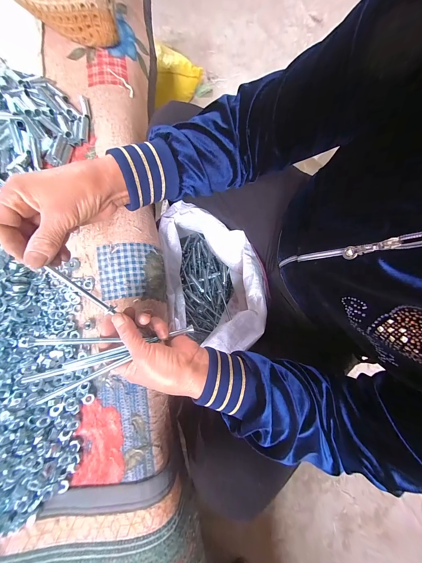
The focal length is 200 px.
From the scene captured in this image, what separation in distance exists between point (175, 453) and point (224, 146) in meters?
0.442

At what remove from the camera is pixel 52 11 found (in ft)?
1.107

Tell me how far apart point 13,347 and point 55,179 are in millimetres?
225

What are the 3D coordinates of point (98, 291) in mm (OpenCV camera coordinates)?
(-168, 16, 298)

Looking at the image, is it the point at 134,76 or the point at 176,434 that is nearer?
the point at 176,434

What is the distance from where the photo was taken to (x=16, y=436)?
236 mm

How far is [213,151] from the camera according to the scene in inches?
10.00

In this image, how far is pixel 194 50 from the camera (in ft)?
3.571

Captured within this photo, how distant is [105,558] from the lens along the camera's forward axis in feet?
0.759

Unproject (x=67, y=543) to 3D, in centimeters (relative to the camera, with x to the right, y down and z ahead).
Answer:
(-17.2, 31.4, 24.0)

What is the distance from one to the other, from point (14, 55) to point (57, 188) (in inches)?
17.24

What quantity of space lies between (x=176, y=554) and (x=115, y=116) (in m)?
0.646

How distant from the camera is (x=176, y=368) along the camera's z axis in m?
0.209

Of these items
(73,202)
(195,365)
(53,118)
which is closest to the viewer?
(73,202)

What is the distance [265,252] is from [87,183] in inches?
13.01

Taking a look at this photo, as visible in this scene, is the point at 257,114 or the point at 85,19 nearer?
the point at 257,114

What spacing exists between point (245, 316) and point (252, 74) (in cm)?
134.3

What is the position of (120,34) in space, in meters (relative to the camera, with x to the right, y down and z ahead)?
(-0.178, -0.489, 0.395)

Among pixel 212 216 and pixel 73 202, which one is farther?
pixel 212 216

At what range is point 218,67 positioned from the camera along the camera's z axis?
104.8 centimetres

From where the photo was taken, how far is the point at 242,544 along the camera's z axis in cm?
68.2

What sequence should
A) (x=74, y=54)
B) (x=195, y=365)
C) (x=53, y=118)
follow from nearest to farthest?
(x=195, y=365) < (x=53, y=118) < (x=74, y=54)

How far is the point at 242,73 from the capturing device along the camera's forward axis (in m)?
1.040
